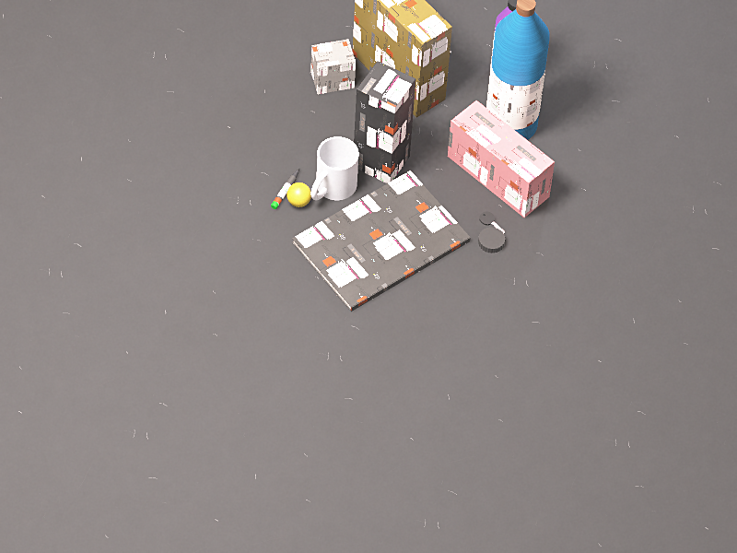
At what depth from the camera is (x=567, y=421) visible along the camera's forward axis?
14.857 feet

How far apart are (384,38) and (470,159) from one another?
247mm

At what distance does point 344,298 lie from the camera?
15.184 feet

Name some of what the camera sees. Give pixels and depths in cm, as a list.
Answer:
- cap (491, 240): 470.3 cm

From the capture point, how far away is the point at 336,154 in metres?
4.754

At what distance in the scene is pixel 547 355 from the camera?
4596 mm

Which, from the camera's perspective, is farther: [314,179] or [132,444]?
[314,179]

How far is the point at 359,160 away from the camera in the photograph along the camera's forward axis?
476.5 centimetres

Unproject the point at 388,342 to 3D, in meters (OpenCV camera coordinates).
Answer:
(0.031, 0.104, 4.599)

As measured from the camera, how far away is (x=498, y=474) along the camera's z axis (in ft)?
14.668

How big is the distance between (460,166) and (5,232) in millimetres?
751

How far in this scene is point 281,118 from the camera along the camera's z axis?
4841 mm

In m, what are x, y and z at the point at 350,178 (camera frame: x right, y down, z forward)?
(-0.029, -0.159, 4.713)

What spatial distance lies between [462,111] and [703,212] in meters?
0.427

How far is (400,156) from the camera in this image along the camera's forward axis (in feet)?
15.592

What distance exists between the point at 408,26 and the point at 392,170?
0.772ft
